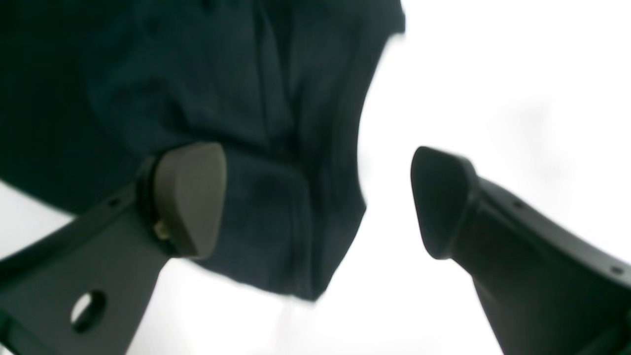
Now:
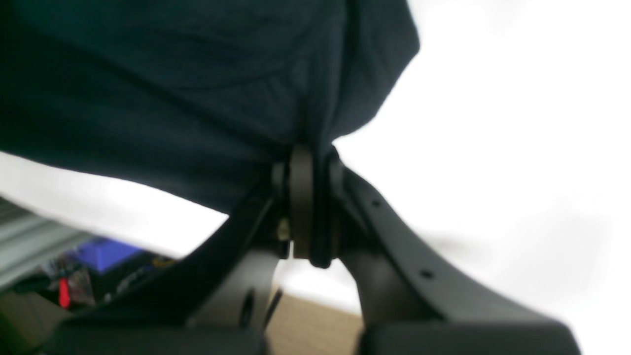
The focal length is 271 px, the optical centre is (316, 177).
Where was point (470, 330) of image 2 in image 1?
on the gripper
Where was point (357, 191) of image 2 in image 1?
on the gripper
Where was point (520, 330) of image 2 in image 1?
on the gripper
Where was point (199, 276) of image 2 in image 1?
on the gripper
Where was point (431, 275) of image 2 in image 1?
on the gripper
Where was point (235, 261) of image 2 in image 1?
on the gripper
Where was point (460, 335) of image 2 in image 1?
on the gripper
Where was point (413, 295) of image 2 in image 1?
on the gripper
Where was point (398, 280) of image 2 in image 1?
on the gripper
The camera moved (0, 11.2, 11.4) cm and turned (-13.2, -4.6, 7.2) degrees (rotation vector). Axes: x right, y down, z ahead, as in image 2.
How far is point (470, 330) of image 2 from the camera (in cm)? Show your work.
Same point in image 1: it moves with the camera, so can't triangulate
Depth by eye ≈ 3.9 cm
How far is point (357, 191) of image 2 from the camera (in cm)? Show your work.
Same point in image 1: it moves with the camera, so can't triangulate
Depth by eye ≈ 8.9 cm
